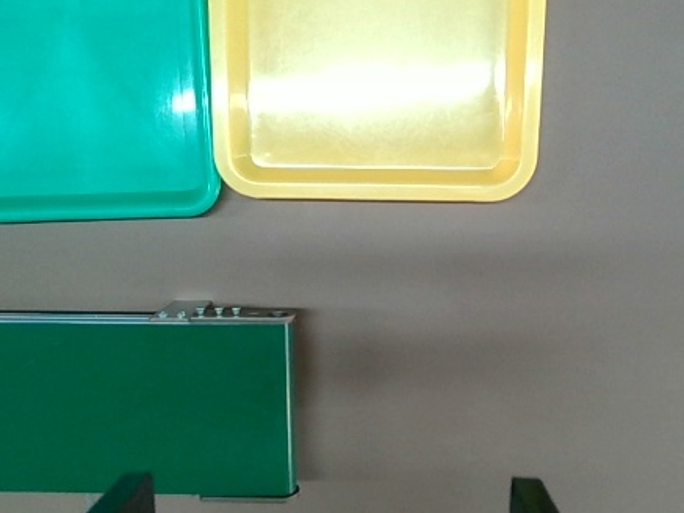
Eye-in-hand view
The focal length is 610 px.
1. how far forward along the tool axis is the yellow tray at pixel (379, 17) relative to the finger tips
The approach-axis offset between the TCP and the yellow tray is 0.365 m.
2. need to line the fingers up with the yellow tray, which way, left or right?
The lateral correction needed for the yellow tray is to the right.
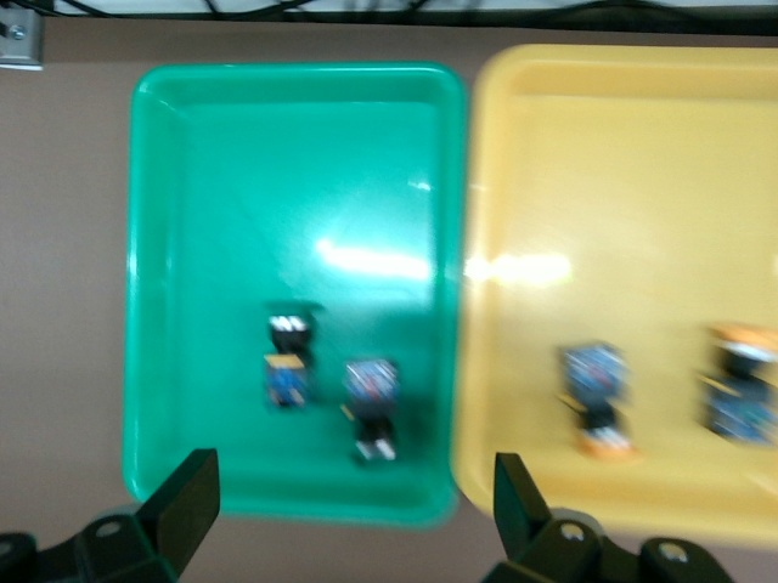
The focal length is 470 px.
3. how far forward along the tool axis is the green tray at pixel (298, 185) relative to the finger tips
The approach-axis offset between the TCP and the green tray at pixel (298, 185) is 0.222 m.
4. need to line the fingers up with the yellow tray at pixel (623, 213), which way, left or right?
The lateral correction needed for the yellow tray at pixel (623, 213) is to the right.
